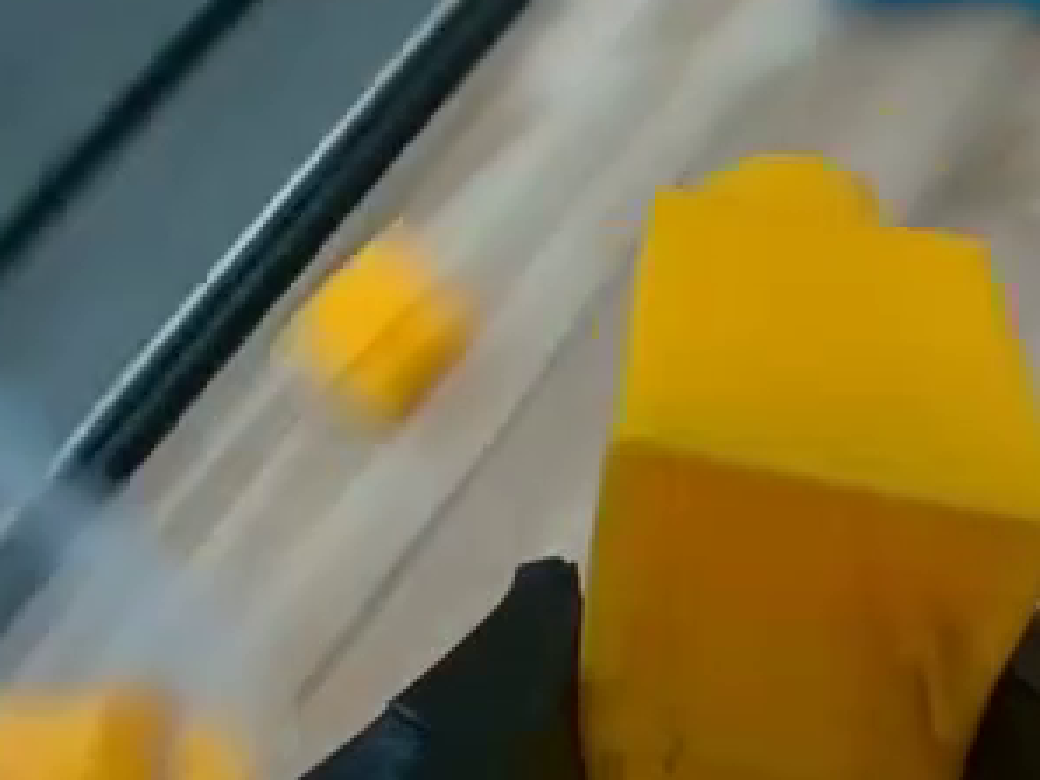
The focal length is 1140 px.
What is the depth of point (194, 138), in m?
1.684
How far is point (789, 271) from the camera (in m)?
0.092
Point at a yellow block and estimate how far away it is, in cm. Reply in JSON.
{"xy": [814, 536], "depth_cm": 7.7}
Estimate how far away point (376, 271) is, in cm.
49.2
